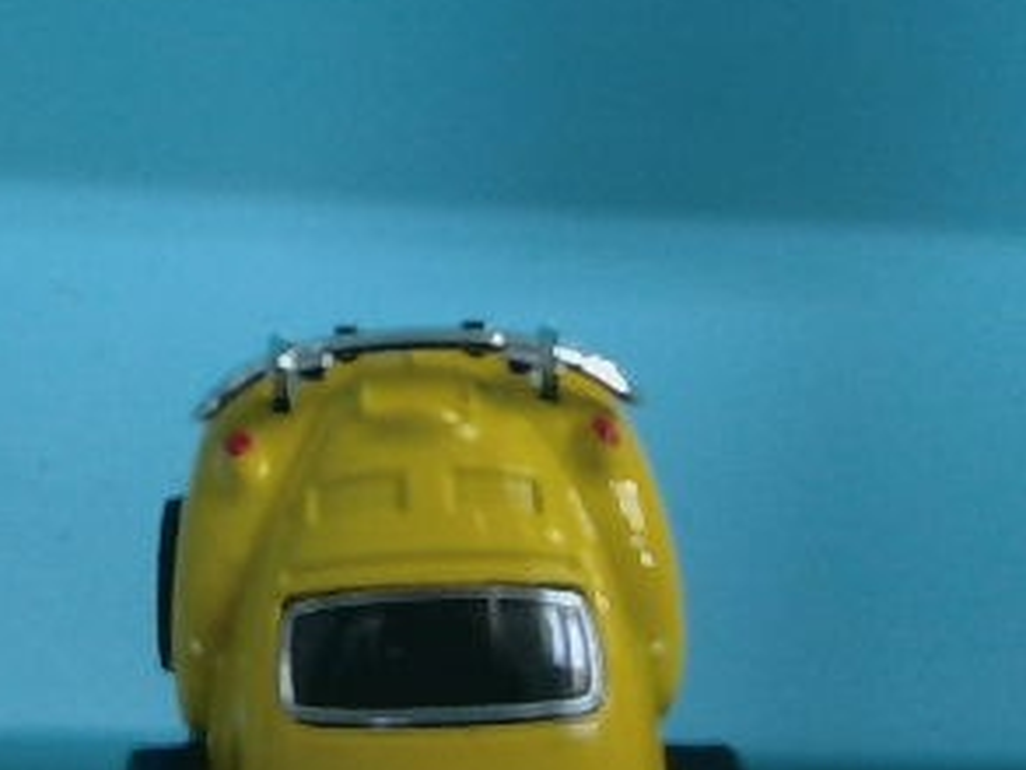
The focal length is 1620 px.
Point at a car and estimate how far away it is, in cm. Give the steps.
Position in the image: (421, 586)
Endpoints: (180, 708), (667, 708)
Apparent size = 667 - 180 = 487 px
Actual size: about 4.3 cm
Depth = focal length * actual size / apparent size = 1620 * 4.3 / 487 = 14.3 cm
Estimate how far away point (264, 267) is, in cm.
26.9
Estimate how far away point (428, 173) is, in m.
0.268
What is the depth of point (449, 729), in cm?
13.0
